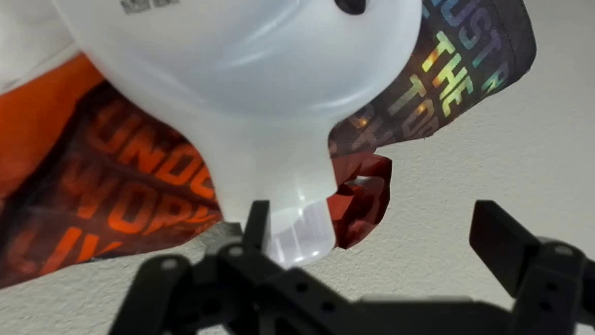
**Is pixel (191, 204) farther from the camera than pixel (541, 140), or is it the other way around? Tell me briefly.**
Pixel (541, 140), it's more distant.

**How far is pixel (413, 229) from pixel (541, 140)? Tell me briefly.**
The distance is about 0.427m.

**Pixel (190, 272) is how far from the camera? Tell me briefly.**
Close to 0.108m.

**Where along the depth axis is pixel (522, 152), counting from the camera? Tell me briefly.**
Roughly 0.797m.

